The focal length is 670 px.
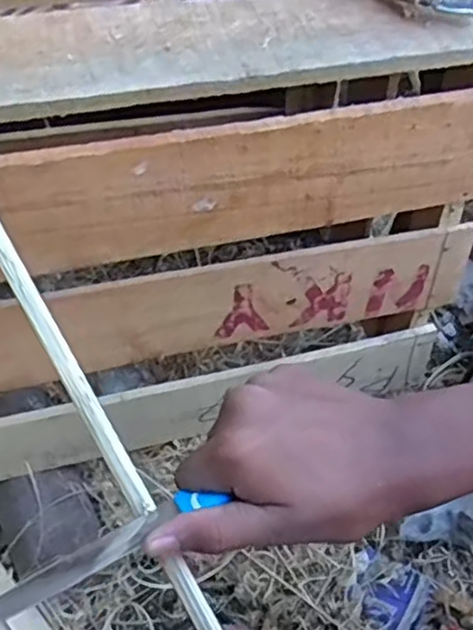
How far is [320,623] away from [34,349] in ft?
1.15

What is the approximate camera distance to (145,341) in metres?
0.55

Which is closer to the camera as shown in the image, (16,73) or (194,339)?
(16,73)

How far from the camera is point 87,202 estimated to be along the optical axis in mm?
426

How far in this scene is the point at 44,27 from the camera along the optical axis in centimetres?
43.6

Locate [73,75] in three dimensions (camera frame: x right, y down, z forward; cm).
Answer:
(-8.5, -12.7, 40.5)

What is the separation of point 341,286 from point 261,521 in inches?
11.66

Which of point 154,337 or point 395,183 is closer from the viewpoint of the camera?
point 395,183

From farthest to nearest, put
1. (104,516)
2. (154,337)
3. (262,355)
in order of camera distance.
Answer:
1. (262,355)
2. (104,516)
3. (154,337)

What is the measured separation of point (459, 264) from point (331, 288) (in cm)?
10.9

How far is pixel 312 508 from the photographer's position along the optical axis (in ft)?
0.91

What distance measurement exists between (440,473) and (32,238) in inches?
11.17

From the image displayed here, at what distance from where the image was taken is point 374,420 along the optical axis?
303 millimetres

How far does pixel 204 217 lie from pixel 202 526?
0.23m

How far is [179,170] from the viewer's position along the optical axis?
1.388 feet

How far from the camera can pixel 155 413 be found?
58.7 cm

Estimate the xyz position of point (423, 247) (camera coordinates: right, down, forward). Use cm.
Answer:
(14.8, -5.2, 52.6)

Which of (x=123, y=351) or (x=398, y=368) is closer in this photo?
(x=123, y=351)

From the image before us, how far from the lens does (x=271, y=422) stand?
0.29 metres

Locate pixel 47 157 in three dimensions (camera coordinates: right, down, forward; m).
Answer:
(-0.100, -0.082, 0.402)

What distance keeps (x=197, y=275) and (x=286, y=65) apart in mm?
162

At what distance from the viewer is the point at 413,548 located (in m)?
0.64

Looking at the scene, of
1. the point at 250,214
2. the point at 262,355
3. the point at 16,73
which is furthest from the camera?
the point at 262,355
